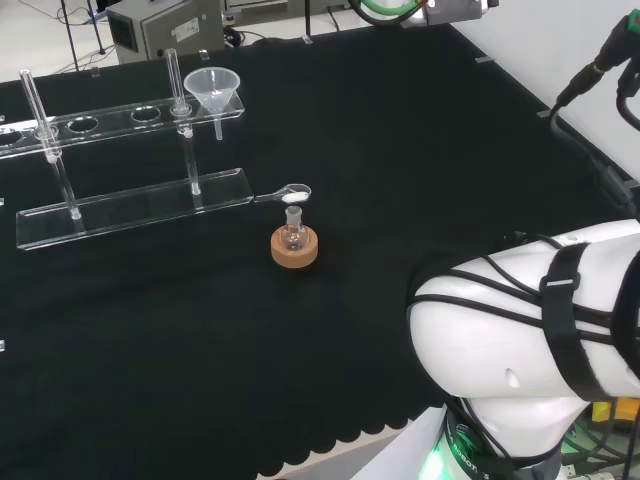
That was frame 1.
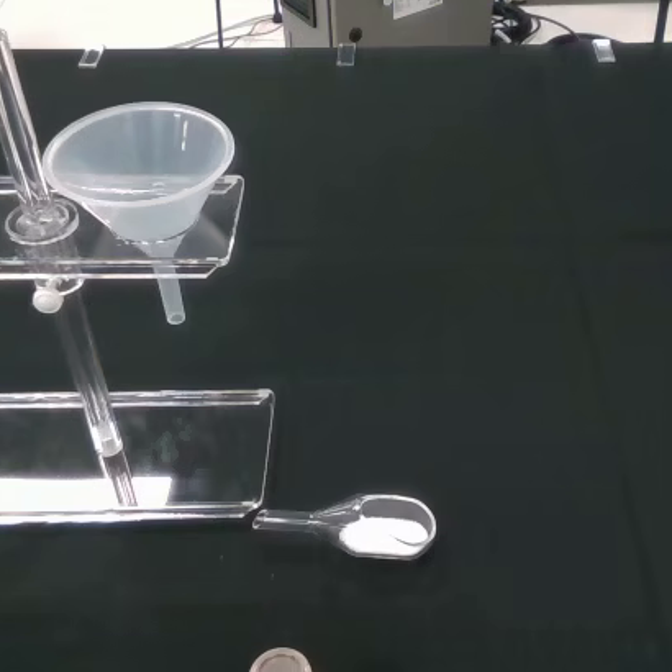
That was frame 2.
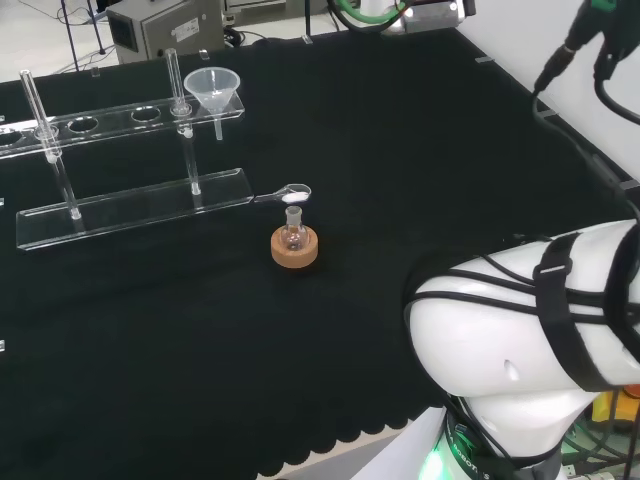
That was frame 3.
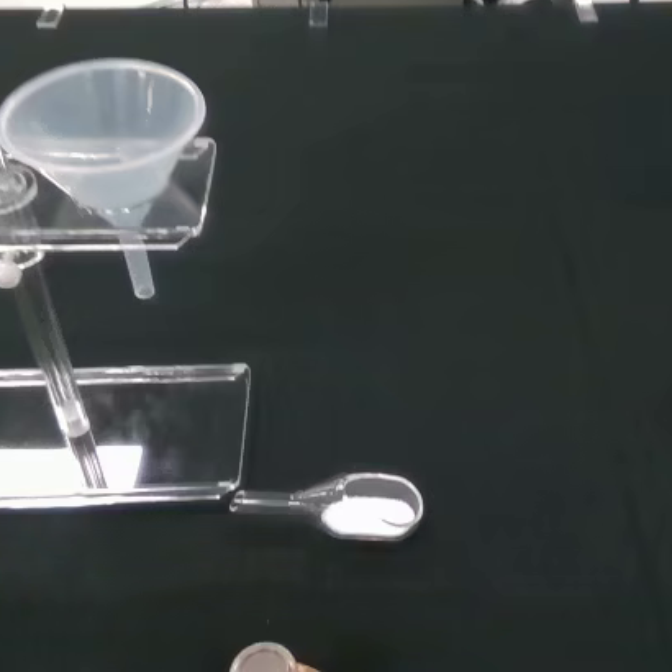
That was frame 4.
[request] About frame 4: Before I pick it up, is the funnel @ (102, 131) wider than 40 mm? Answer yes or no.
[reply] Yes.
